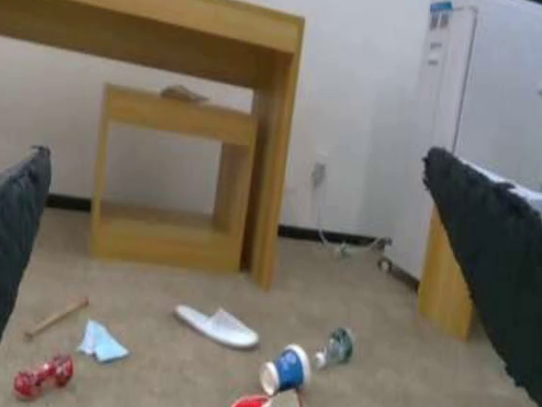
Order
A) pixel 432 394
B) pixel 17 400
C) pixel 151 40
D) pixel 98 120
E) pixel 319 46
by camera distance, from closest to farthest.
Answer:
pixel 17 400 → pixel 432 394 → pixel 151 40 → pixel 98 120 → pixel 319 46

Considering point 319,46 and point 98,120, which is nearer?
point 98,120

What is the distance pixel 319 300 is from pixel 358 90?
41.08 inches

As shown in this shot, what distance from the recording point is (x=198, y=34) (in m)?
1.764

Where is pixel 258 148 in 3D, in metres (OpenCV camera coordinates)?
(-0.057, -0.167, 1.846)

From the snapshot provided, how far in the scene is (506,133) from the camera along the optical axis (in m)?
2.081

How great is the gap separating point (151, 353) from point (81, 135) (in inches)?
44.67

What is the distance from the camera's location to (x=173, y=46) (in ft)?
5.810

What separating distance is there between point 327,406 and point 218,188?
3.469ft

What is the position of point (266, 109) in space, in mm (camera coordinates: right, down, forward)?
(-22, -281, 1823)

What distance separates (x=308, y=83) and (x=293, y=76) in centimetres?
72.6

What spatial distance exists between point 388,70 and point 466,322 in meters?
1.147

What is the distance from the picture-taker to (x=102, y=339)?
1120 millimetres

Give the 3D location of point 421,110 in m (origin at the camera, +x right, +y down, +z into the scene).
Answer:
(0.668, -0.319, 2.167)

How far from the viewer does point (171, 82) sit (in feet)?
7.089

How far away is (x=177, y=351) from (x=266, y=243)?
0.609 m

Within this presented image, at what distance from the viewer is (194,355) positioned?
1.218 m

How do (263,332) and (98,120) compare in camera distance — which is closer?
(263,332)

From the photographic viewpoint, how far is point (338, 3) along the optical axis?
2.367 m

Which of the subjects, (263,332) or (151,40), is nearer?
(263,332)

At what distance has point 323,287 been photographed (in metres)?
1.917

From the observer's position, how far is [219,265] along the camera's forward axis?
178.8 centimetres

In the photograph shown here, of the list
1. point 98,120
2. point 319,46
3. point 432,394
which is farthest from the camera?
point 319,46
